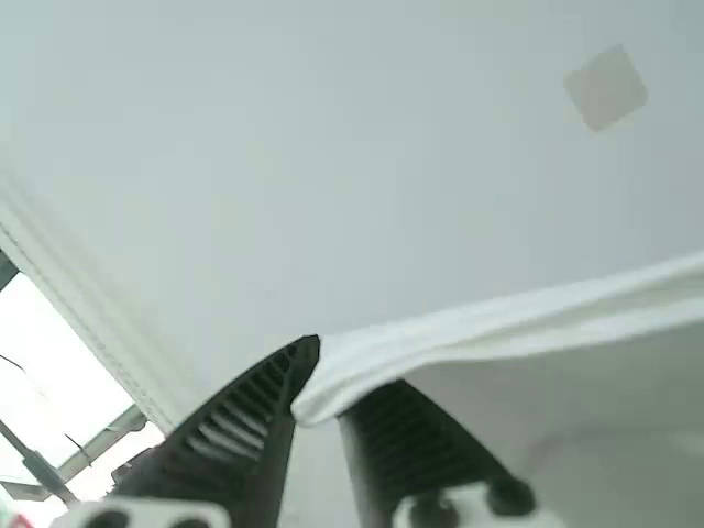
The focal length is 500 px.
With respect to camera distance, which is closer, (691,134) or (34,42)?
(34,42)

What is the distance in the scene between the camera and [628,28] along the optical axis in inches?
21.07

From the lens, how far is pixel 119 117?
1.701 feet

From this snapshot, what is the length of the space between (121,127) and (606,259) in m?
0.55

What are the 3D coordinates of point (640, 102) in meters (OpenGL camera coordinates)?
(0.313, 0.174, -0.536)

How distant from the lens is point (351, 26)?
52.2 cm

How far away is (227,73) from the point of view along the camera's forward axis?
20.48 inches

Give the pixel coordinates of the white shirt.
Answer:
[495,330]

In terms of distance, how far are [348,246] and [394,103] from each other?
16.1 cm

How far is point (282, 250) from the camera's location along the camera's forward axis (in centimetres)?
54.3

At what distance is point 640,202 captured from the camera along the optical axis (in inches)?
22.16

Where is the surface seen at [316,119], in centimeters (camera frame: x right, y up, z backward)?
(-3.6, 15.5, -53.1)

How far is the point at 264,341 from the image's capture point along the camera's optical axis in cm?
55.5

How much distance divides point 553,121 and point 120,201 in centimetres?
47.5

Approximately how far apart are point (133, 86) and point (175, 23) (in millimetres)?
77

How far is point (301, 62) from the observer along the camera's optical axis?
0.52 m
